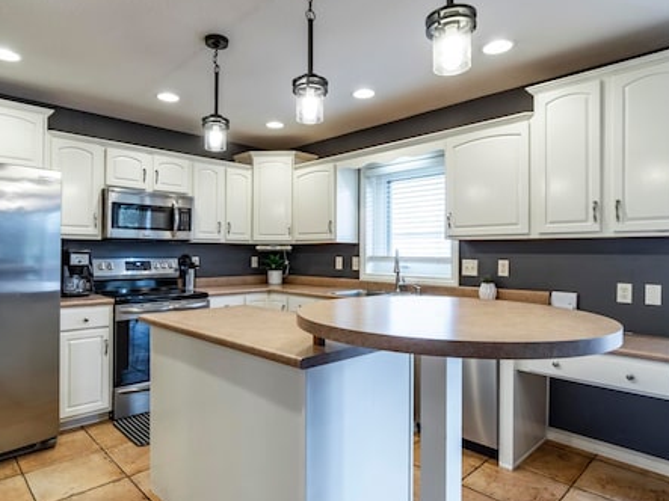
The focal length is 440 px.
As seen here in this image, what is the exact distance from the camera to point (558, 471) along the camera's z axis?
8.47 ft

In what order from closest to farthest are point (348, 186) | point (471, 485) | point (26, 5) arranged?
point (26, 5) → point (471, 485) → point (348, 186)

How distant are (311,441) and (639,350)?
5.95ft

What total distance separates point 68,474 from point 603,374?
2.95 m

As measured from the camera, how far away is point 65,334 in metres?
2.94

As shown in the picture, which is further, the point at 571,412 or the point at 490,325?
the point at 571,412

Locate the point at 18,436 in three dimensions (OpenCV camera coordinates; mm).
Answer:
(-1925, 1135, 2561)

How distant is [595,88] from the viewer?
251cm

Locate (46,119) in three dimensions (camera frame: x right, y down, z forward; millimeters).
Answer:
(-2054, -928, 3009)

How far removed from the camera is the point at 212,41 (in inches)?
94.3

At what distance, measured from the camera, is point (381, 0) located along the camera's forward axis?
2068mm

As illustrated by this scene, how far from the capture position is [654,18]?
7.46ft

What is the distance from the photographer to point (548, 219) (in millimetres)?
2714

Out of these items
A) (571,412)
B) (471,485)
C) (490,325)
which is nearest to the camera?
(490,325)

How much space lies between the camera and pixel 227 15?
2166 millimetres

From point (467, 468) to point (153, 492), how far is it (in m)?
1.76

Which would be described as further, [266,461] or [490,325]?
[266,461]

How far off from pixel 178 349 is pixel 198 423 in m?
0.33

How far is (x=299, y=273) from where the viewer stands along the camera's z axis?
15.8ft

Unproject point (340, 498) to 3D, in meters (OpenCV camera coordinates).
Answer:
(0.02, 0.83, 1.45)

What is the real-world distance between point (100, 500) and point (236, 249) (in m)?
2.80

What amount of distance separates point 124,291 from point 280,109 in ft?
6.51

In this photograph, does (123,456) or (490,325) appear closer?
(490,325)
